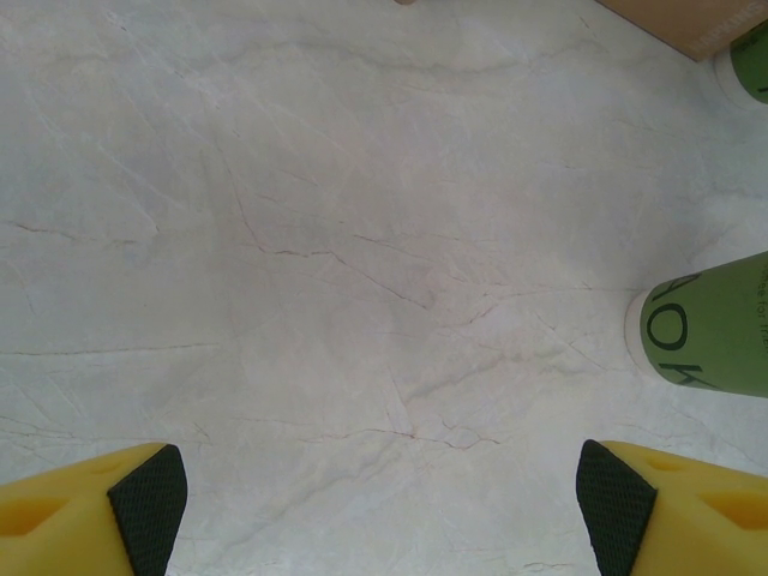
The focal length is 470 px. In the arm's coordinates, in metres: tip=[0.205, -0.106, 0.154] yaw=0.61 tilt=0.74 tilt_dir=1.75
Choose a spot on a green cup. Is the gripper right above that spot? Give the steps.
Green cup: at (694, 330)
Going straight down, the gripper lands at: (271, 422)
Gap right in the image ≈ 0.208 m
Gap up in the image ≈ 0.044 m
Image right, in the arm's axes = (cos(yaw), sin(yaw)) = (cos(0.61), sin(0.61)) = (0.820, 0.573)
Image up, in the arm's axes = (-sin(yaw), cos(yaw)) = (-0.573, 0.820)
Move = gap right · image right + gap up · image up = 0.208 · (0.820, 0.573) + 0.044 · (-0.573, 0.820) = (0.145, 0.155) m
Target = tip + move = (0.205, -0.106) + (0.145, 0.155) = (0.350, 0.049) m
Distance to move = √(0.145² + 0.155²) = 0.212 m
Lined up (within 0.02 m)? 0.212 ≥ 0.02, so no
